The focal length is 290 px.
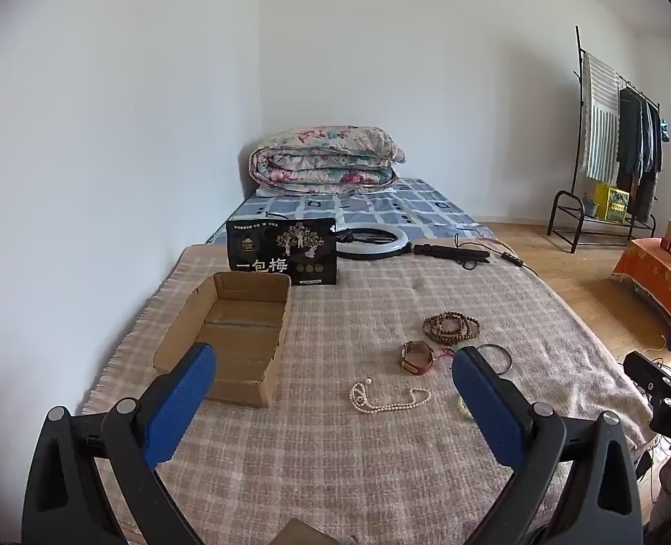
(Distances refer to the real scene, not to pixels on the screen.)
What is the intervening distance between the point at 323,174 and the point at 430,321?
3.318 ft

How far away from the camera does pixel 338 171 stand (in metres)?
1.320

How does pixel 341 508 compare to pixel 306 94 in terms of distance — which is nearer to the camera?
pixel 341 508

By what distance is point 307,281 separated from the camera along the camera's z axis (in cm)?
61.9

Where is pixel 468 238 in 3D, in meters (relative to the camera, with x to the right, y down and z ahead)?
(0.427, -0.108, 0.846)

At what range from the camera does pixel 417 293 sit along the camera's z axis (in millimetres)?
590

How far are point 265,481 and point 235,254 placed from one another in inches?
18.07

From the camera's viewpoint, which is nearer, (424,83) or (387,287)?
(387,287)

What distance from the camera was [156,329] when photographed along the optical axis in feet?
1.543

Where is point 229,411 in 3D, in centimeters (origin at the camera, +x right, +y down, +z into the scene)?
(-14.5, 19.2, 34.3)

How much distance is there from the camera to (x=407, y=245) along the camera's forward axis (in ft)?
2.520

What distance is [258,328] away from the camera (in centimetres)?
48.5

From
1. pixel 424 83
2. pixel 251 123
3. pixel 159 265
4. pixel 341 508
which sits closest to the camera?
pixel 341 508

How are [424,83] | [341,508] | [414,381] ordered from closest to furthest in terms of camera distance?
[341,508], [414,381], [424,83]

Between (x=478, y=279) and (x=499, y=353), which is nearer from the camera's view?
(x=499, y=353)

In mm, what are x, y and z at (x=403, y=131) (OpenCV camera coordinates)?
(438, -897, 1637)

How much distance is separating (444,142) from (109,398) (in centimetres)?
203.4

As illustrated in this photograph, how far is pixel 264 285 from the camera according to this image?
1.790ft

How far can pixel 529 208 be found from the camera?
6.215ft

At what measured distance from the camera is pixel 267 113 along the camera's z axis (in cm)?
155.3

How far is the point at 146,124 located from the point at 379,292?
0.660 meters

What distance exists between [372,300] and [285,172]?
93.7cm

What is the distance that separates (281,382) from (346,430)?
0.121m
